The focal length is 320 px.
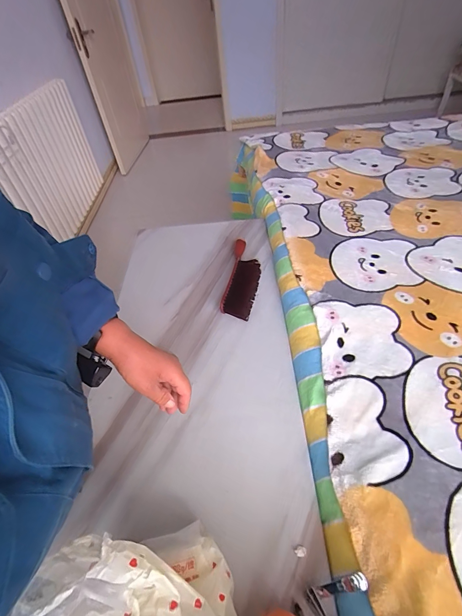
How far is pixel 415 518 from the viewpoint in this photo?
395 millimetres

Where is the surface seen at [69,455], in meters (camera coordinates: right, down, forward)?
(-0.125, 0.113, 0.247)

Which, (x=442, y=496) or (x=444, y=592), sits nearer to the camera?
(x=444, y=592)

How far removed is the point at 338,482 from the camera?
448mm

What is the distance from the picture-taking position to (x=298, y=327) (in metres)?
0.647

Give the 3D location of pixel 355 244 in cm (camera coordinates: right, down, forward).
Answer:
(31.2, -16.0, 80.4)

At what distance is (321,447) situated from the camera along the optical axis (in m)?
0.497

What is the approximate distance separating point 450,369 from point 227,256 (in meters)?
0.550

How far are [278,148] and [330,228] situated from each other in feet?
1.706

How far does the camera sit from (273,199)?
96.4 centimetres

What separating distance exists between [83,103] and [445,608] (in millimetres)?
2991

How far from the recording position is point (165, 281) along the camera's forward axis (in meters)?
0.839

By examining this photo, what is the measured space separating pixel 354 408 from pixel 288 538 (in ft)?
0.682

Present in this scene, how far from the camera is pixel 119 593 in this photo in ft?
0.952

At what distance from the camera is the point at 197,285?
0.803 metres

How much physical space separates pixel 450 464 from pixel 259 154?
1.084 m

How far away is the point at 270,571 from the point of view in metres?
0.411

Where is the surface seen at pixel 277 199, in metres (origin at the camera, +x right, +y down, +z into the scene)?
(0.139, -0.325, 0.959)

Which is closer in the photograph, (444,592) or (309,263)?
(444,592)

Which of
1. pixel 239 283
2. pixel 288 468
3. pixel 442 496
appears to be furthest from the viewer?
pixel 239 283

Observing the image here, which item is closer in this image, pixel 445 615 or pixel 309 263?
pixel 445 615

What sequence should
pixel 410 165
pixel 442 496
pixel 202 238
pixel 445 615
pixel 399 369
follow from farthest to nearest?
pixel 410 165 → pixel 202 238 → pixel 399 369 → pixel 442 496 → pixel 445 615

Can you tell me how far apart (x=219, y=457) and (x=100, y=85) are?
2.748 meters
